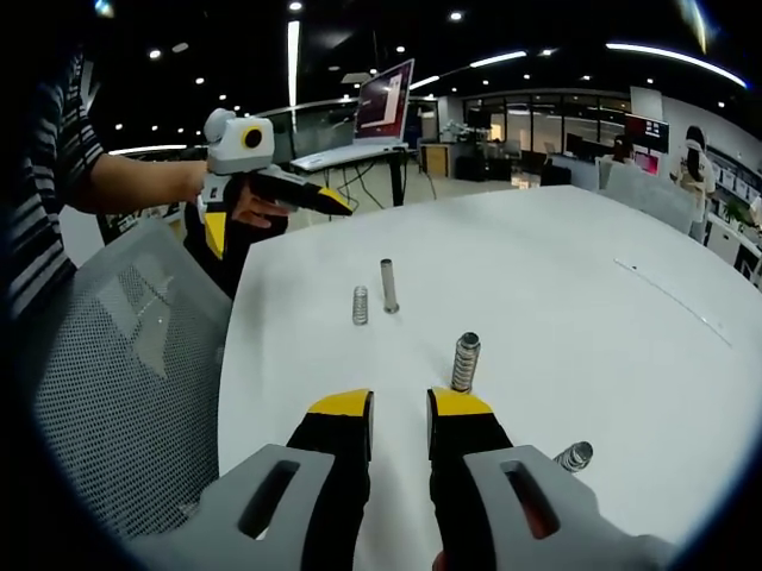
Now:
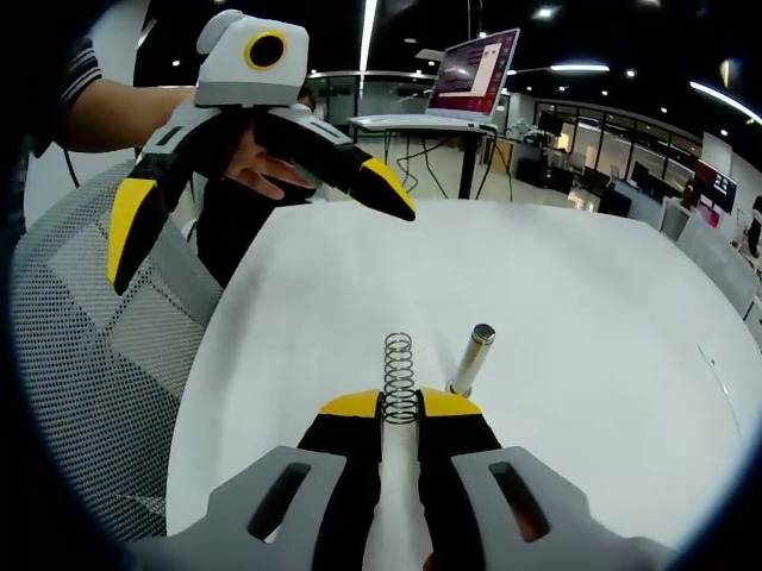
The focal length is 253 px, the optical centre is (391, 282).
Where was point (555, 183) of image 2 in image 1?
[495, 174]
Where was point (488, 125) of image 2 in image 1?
[400, 145]
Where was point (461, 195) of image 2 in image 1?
[395, 204]
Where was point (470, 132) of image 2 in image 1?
[388, 154]
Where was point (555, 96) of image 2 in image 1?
[480, 91]
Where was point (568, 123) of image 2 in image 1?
[497, 113]
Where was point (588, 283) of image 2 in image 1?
[491, 241]
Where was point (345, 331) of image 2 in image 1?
[319, 299]
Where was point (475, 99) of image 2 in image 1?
[388, 125]
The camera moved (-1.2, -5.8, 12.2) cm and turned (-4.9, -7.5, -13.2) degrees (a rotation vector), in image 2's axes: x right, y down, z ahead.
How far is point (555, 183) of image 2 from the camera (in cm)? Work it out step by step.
Same point in image 1: (495, 174)
Lens distortion: too large to triangulate
Depth by eye ≈ 405.3 cm
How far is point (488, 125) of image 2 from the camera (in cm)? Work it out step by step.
Same point in image 1: (400, 145)
Lens distortion: too large to triangulate
Depth by eye ≈ 38.4 cm
